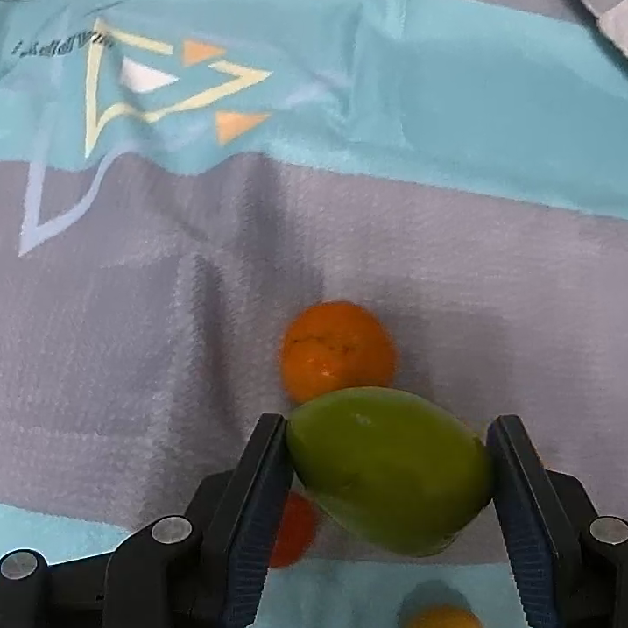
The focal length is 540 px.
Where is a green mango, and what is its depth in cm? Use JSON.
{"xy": [384, 462], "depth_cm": 10.0}
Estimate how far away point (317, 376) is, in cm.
18.3
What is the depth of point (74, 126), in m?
0.25
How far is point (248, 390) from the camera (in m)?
0.19
